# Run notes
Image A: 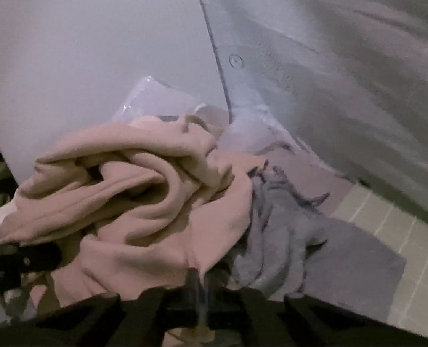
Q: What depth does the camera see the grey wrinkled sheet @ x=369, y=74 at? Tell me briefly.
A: About 29.3 centimeters.
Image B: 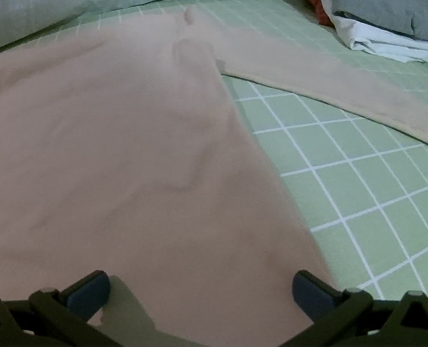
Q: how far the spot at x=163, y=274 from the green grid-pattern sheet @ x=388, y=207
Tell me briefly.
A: Roughly 16.8 centimeters.
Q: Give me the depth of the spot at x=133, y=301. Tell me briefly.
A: Looks like 13.7 centimeters.
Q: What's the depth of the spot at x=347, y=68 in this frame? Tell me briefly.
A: Depth: 32.8 centimeters.
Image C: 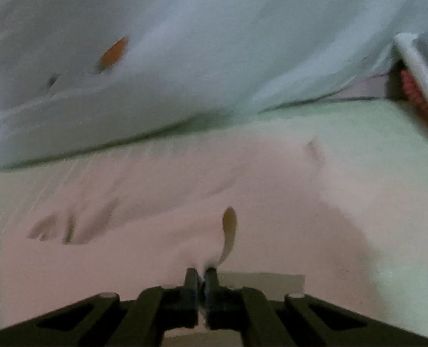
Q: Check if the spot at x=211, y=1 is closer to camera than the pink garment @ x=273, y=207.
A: No.
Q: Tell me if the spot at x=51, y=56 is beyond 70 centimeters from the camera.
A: No.
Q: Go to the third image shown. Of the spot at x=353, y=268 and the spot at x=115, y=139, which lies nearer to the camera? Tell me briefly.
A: Should be the spot at x=353, y=268.
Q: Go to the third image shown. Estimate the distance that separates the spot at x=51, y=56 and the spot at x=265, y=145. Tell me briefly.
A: Just about 39.1 centimeters.
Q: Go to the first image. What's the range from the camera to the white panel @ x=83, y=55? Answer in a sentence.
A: The camera is 40.6 centimeters from the white panel @ x=83, y=55.
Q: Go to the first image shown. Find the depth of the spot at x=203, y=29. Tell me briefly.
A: Roughly 52.1 centimeters.
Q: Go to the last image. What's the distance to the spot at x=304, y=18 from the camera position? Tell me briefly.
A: Around 40.9 centimeters.
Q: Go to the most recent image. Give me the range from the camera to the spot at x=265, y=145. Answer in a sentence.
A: That's 43.2 centimeters.
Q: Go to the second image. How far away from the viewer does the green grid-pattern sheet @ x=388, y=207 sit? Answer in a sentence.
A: It's roughly 18.7 centimeters from the lens.
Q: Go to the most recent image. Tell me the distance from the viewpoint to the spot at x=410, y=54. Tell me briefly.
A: Roughly 42.1 centimeters.
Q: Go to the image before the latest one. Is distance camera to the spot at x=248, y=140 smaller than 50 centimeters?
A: Yes.
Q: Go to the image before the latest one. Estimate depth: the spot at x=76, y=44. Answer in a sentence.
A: That's 35.7 centimeters.
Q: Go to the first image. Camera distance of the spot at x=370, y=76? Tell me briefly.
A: 29.4 centimeters, roughly.
